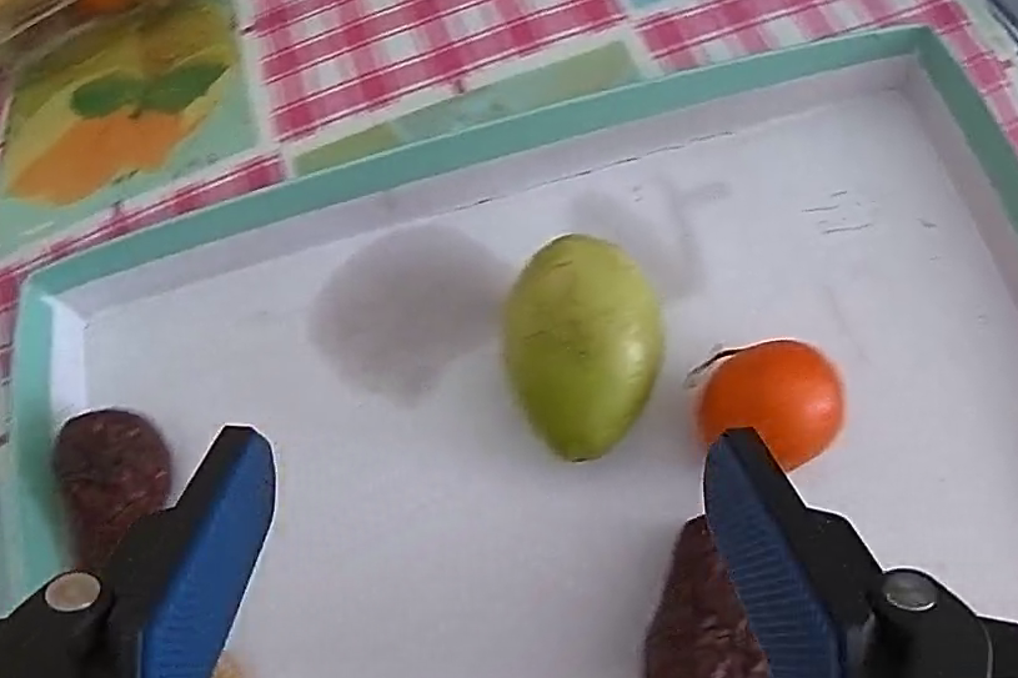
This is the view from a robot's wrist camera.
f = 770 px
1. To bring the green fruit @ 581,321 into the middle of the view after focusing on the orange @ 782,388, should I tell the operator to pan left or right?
left
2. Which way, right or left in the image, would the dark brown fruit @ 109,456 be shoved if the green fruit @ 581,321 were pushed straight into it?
left
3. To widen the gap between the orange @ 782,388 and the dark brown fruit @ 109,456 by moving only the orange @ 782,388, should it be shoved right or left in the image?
right
